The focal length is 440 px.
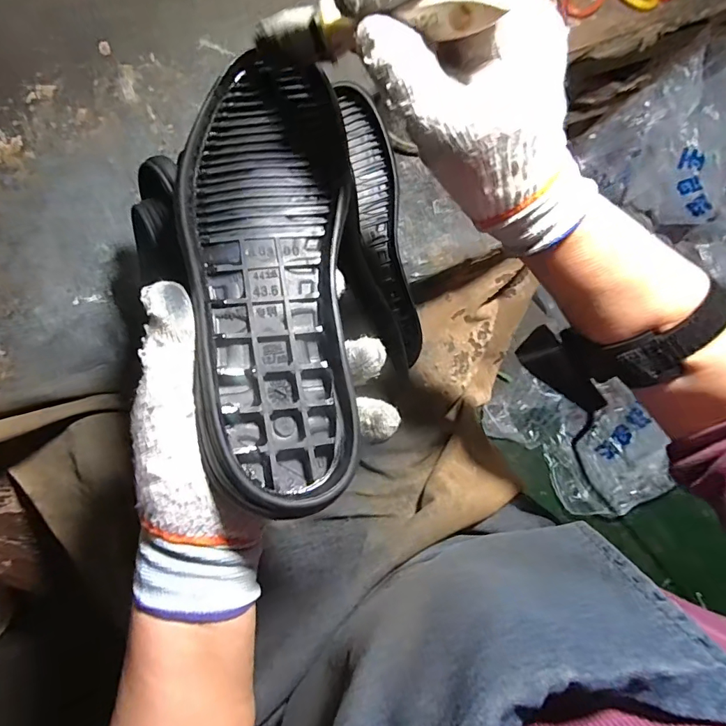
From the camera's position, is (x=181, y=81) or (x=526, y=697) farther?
(x=181, y=81)

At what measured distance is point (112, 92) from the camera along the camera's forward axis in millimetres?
486

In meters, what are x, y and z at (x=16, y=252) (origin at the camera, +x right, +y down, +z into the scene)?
(-0.374, -0.118, 0.430)

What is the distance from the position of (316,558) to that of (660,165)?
101.9cm

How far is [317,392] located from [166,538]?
0.356ft

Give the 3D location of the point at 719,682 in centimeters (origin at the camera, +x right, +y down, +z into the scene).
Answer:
(13.4, 12.3, 18.7)

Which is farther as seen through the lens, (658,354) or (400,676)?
(658,354)

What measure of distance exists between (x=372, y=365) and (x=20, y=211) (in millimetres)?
461

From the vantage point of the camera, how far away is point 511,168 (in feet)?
0.76

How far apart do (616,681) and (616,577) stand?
0.09m

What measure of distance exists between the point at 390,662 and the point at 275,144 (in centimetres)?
31.8

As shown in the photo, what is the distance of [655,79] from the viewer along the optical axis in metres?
0.91

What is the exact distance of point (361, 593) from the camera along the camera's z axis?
362 millimetres

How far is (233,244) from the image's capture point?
0.829 ft

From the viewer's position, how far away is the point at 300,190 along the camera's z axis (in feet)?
0.91

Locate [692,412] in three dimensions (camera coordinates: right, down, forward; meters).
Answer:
(0.206, 0.032, 0.307)

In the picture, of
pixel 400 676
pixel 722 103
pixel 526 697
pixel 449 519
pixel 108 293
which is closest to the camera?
pixel 526 697

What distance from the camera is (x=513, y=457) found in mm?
993

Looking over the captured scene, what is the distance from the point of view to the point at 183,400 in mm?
211

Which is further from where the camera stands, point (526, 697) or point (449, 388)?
point (449, 388)

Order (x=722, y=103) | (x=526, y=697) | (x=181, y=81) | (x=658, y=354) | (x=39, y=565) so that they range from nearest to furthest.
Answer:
1. (x=526, y=697)
2. (x=658, y=354)
3. (x=181, y=81)
4. (x=39, y=565)
5. (x=722, y=103)

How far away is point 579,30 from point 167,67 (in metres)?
0.57

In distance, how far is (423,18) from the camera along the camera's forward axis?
0.670 feet
